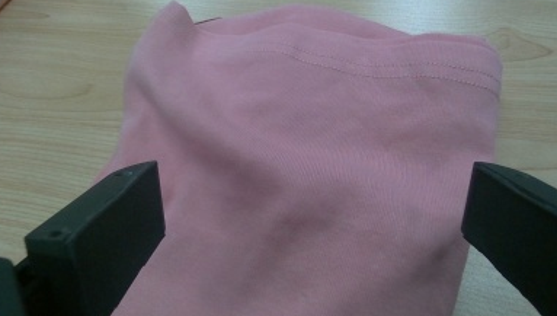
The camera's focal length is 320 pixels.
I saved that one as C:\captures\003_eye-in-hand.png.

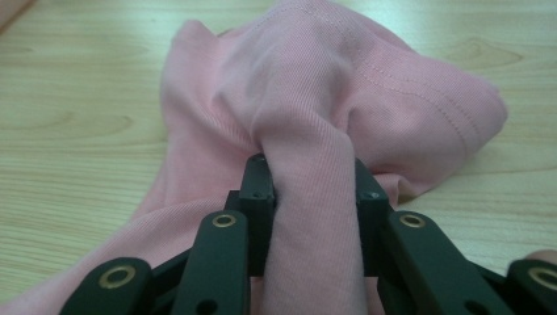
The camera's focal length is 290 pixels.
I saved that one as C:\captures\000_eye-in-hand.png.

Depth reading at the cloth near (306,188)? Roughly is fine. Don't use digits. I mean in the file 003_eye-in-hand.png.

Eleven centimetres

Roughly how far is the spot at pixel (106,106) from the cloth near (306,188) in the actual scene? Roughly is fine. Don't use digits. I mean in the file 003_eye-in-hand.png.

Fourteen centimetres

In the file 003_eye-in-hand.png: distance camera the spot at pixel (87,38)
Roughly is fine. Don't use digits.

Twenty-two centimetres

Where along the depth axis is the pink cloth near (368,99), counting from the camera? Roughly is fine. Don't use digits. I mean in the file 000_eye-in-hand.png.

Ten centimetres

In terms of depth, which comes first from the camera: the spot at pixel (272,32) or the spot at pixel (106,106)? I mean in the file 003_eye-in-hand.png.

The spot at pixel (272,32)

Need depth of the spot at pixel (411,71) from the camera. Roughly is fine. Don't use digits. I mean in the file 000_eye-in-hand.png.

Ten centimetres

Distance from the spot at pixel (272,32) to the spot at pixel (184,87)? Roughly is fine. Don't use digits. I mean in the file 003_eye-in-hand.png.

Five centimetres

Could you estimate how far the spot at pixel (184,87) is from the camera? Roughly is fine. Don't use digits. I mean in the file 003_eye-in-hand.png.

Fourteen centimetres

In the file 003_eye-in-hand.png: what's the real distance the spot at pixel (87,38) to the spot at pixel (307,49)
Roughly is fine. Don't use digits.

Sixteen centimetres

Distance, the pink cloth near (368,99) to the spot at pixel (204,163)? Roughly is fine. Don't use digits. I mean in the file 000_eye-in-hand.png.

Seven centimetres

